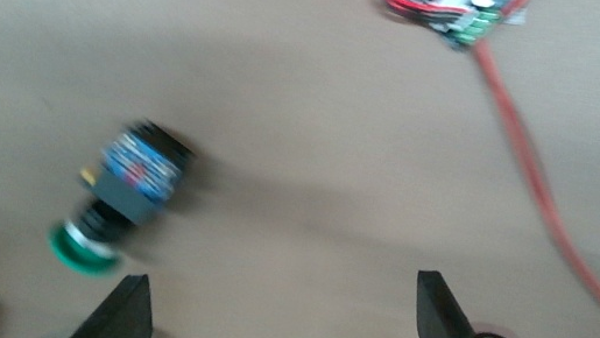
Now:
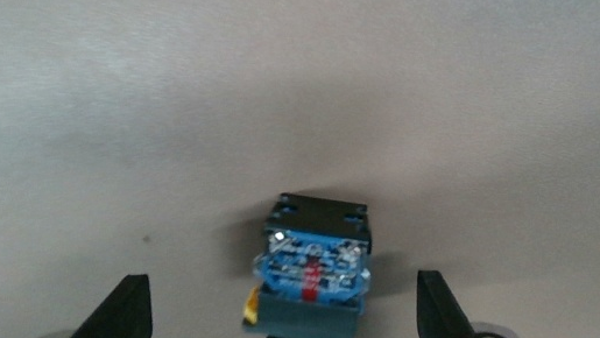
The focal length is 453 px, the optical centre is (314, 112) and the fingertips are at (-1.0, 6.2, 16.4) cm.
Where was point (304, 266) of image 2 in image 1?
[135, 163]
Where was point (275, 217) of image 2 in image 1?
[133, 128]
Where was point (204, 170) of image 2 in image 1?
[108, 80]
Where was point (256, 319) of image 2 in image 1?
[94, 183]
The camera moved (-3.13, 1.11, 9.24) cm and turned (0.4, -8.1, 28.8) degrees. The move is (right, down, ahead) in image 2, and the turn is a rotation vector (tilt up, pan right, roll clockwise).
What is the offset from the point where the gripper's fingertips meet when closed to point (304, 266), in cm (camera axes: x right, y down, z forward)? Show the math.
Match in image 1: (135, 163)
Lens distortion: small
Corrected for the turn = (135, 163) rotated by (-0.4, 8.1, -28.8) degrees = (248, 226)
Disparity in x = 248 - 304 = -56 px
Pixels from centre = 248 - 314 = -66 px
Depth = (focal length * move right - pixels from centre * move ahead) / disparity = (453 * (-3.13) - (-66) * 9.24) / (-56) = (-1417.89 - (-609.84)) / (-56) = -808.05 / (-56) = 14.4 cm
Right of the camera = (x - centre x) * depth / focal length = (304 - 314) * 14.4 / 453 = -0.3 cm
Down from the camera = (y - centre y) * depth / focal length = (266 - 112) * 14.4 / 453 = 4.9 cm
From the fingertips = (right, down, depth) - fingertips = (-0.3, 4.9, 14.4) - (-1.0, 6.2, 16.4) = (0.7, -1.3, -2.0) cm
Would the fingertips close on that exact spot? maybe
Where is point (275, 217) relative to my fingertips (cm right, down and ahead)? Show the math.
Match in image 1: (133, 128)
Lens distortion: small
Corrected for the turn = (133, 128) rotated by (-0.4, 8.1, -28.8) degrees = (230, 197)
Disparity in x = 230 - 275 = -45 px
Pixels from centre = 230 - 314 = -84 px
Depth = (focal length * move right - pixels from centre * move ahead) / disparity = (453 * (-3.13) - (-84) * 9.24) / (-45) = (-1417.89 - (-776.16)) / (-45) = -641.73 / (-45) = 14.3 cm
Right of the camera = (x - centre x) * depth / focal length = (275 - 314) * 14.3 / 453 = -1.2 cm
Down from the camera = (y - centre y) * depth / focal length = (217 - 112) * 14.3 / 453 = 3.3 cm
From the fingertips = (right, down, depth) - fingertips = (-1.2, 3.3, 14.3) - (-1.0, 6.2, 16.4) = (-0.2, -2.9, -2.1) cm
Would the fingertips close on that exact spot? no
